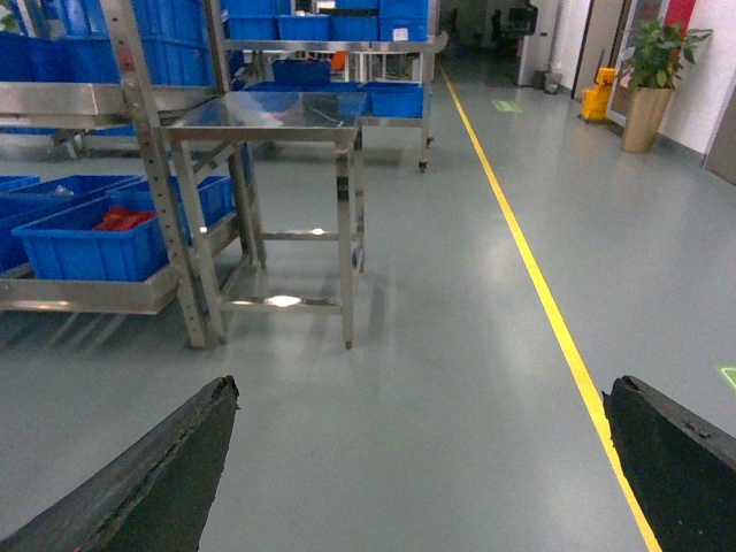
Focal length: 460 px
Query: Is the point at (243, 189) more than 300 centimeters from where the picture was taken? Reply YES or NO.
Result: NO
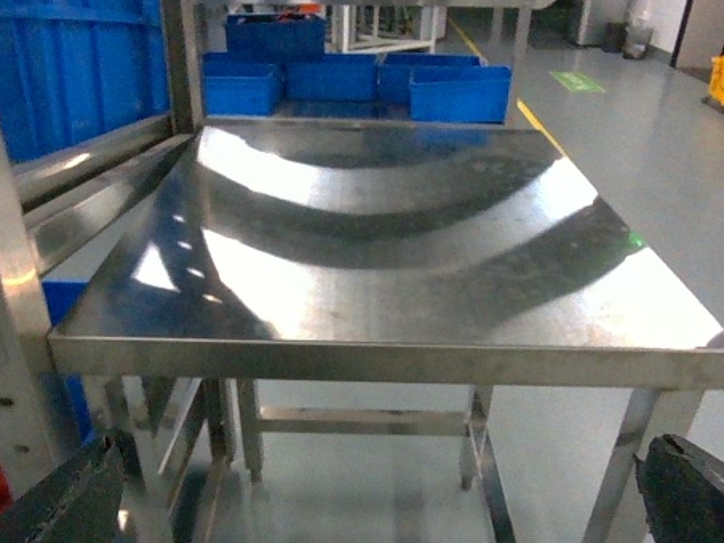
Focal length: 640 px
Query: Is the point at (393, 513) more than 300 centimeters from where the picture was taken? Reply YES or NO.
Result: NO
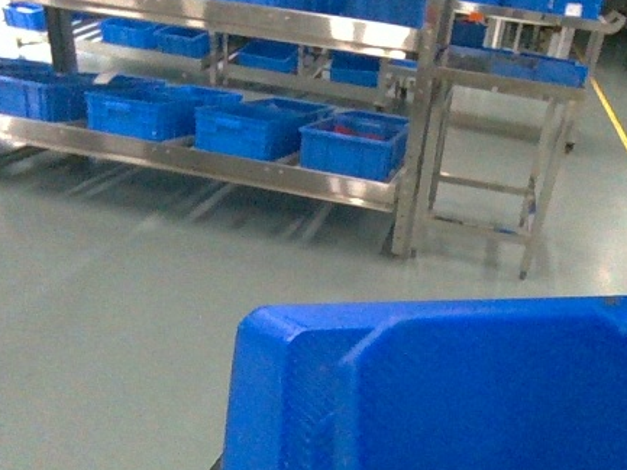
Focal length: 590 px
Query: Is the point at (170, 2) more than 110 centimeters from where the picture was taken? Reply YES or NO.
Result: YES
